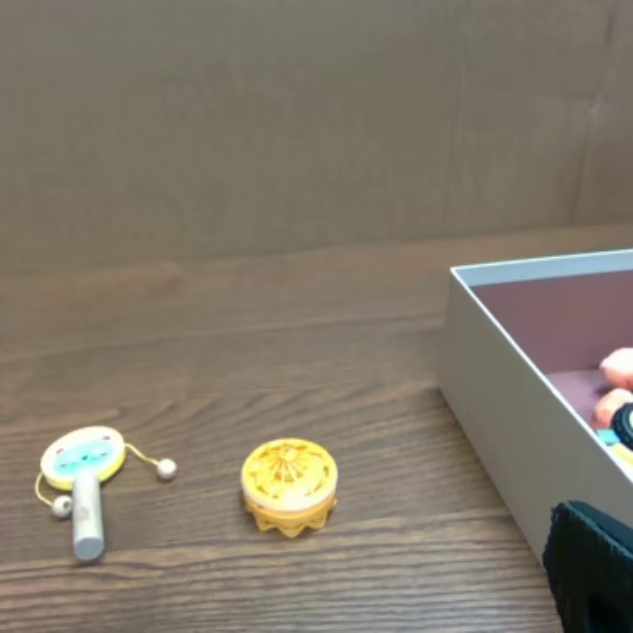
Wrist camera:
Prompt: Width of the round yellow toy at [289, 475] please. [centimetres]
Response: 4.8 cm

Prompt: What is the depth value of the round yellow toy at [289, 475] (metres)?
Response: 0.305 m

